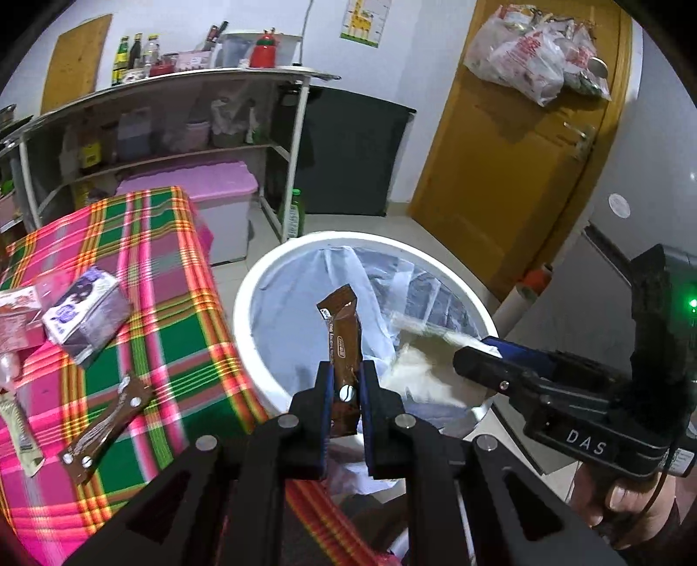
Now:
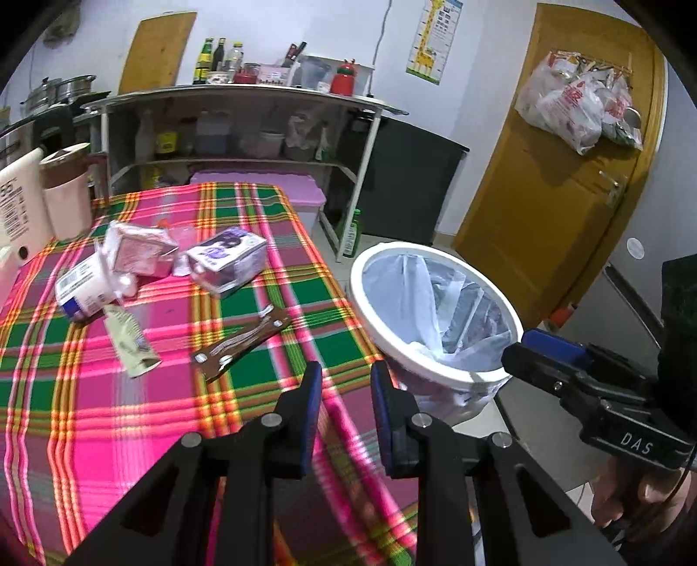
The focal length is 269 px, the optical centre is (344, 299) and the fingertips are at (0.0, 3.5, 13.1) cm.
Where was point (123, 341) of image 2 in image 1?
[14, 436]
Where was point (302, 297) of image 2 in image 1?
[170, 350]
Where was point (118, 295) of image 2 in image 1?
[7, 378]
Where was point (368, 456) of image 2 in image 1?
out of view
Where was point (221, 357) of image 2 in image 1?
[82, 457]
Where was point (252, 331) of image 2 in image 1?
[107, 419]
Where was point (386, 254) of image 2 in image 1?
[302, 252]
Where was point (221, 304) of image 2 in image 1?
[85, 375]
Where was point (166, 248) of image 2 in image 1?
[30, 315]
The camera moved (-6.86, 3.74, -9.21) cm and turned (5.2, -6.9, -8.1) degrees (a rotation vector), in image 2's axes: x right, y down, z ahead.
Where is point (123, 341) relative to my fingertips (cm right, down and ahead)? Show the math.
Same point in image 1: (14, 436)
Lens distortion: too large to triangulate
Depth by eye: about 16.5 cm
Right of the camera: about -18.3 cm
Down from the camera: about 3.5 cm
Offset = (right, down, depth) - fingertips = (-18.3, 3.5, 16.5) - (0.0, 3.5, 13.1) = (-18.3, 0.0, 3.4) cm
Is that point where the fingertips would close? no
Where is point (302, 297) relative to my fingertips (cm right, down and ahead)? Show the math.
Same point in image 1: (170, 350)
Lens distortion: too large to triangulate
Depth by eye: about 26.5 cm
Right of the camera = (x - centre x) * depth / focal length = (302 - 344) * 26.5 / 269 = -4.1 cm
Down from the camera = (y - centre y) * depth / focal length = (297 - 299) * 26.5 / 269 = -0.2 cm
Offset = (right, down, depth) - fingertips = (-4.1, -0.2, 26.5) - (0.0, 3.5, 13.1) = (-4.1, -3.7, 13.4) cm
Is that point where the fingertips would close? no
